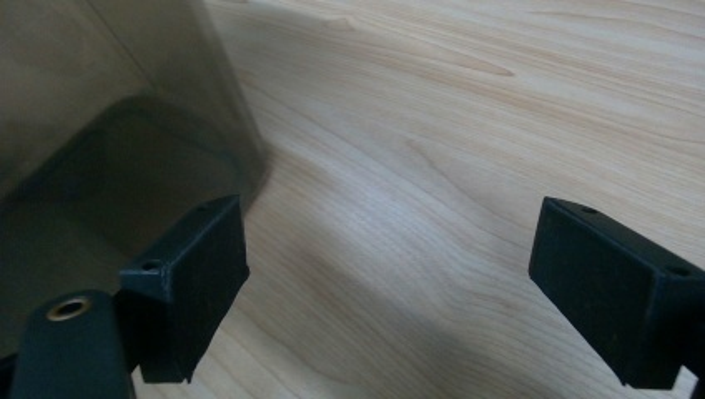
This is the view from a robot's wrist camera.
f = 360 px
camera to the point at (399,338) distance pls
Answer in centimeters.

Depth: 12.5 cm.

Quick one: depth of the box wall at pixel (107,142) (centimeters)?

Estimated at 19.5 cm.

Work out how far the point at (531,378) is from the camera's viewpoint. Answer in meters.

0.113 m, roughly.

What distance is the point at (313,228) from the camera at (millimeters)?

151 mm, roughly.

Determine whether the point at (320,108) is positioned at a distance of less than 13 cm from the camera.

no

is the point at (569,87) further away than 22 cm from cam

no

